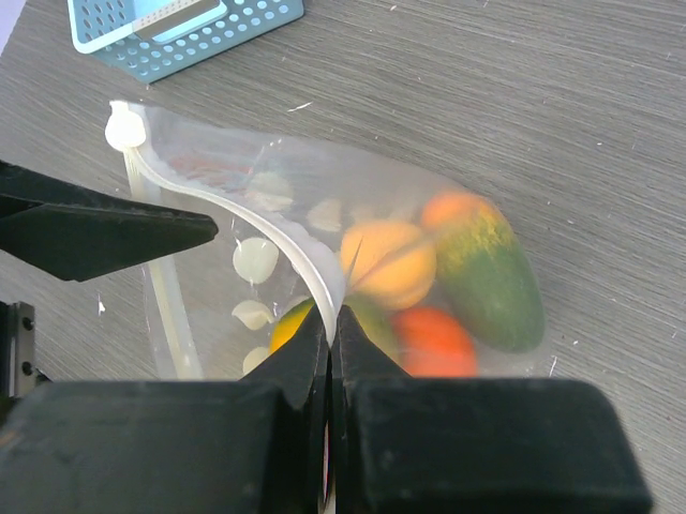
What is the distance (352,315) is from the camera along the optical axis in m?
0.131

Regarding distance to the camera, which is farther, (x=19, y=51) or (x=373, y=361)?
(x=19, y=51)

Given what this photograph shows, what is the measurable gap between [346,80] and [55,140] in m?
0.356

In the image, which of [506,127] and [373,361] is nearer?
[373,361]

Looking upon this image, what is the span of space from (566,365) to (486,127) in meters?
0.197

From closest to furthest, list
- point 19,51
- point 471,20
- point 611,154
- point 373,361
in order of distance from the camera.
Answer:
point 373,361
point 611,154
point 471,20
point 19,51

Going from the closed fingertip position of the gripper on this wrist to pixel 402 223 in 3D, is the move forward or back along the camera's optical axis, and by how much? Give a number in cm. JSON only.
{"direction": "forward", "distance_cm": 20.7}

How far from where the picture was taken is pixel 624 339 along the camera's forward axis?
0.985 feet

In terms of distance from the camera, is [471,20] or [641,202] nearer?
[641,202]

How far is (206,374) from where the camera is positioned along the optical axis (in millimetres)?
390

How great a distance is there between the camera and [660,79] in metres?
0.312

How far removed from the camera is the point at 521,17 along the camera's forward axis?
13.65 inches

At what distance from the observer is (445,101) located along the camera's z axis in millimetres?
358

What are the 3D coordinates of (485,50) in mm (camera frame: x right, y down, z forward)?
(125, -178, 353)

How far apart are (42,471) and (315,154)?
37.3cm

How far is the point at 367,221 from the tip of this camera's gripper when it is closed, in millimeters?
221

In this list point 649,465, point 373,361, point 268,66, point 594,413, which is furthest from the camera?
point 268,66

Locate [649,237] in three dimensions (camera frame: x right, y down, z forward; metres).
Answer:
(0.226, -0.018, 0.303)

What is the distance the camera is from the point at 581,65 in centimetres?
32.9

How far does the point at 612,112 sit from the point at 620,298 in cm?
14.1

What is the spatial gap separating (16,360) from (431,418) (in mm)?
192

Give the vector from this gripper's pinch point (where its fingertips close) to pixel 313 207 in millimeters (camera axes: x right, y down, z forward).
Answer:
(-19, -66, 220)

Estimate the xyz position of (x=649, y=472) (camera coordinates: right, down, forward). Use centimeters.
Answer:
(21.5, 14.5, 28.7)

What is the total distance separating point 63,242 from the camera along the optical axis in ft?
0.545

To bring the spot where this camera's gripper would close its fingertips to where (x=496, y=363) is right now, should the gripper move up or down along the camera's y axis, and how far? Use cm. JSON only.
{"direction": "down", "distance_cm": 6.1}

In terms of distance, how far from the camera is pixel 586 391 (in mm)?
34

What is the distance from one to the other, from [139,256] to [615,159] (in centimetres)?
33.3
